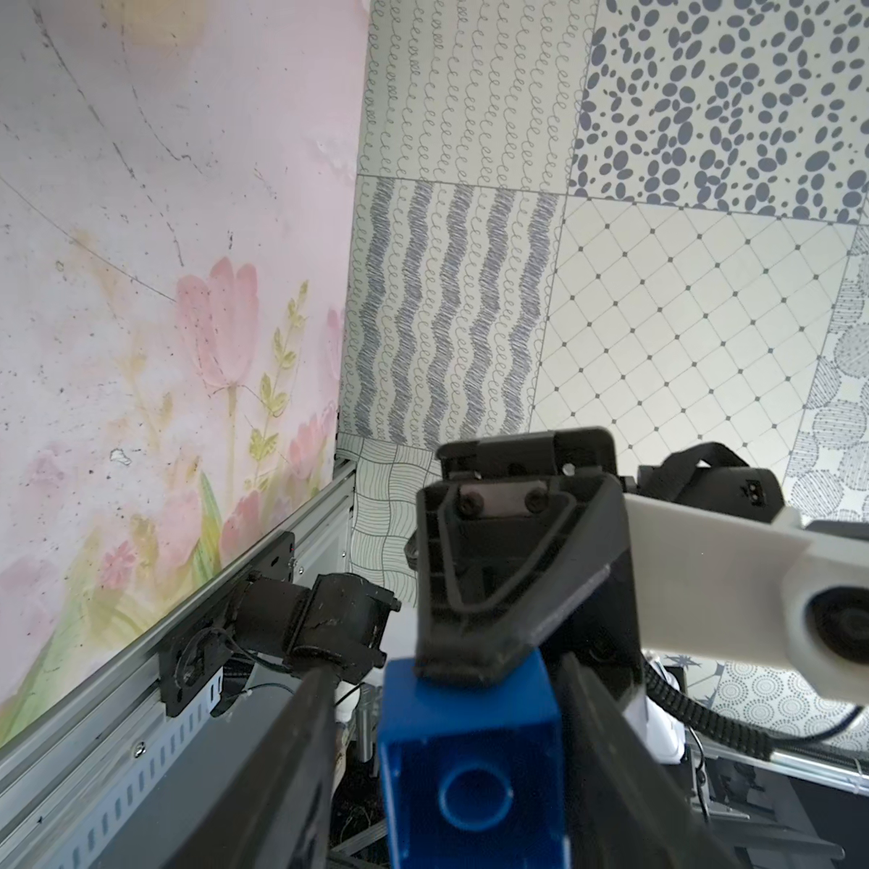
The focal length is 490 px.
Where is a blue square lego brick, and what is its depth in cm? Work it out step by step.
Pixel: (469, 744)
Edge pixels: (381, 768), (562, 759)
Span in the image = sqrt((562 - 381)^2 + (768 - 759)^2) = 181 px
Real span ≈ 3.0 cm
Distance from the camera = focal length * real span / span in the image = 490 * 3.0 / 181 = 8.1 cm
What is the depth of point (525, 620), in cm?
10.2
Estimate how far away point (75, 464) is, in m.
0.284
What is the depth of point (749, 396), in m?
0.625
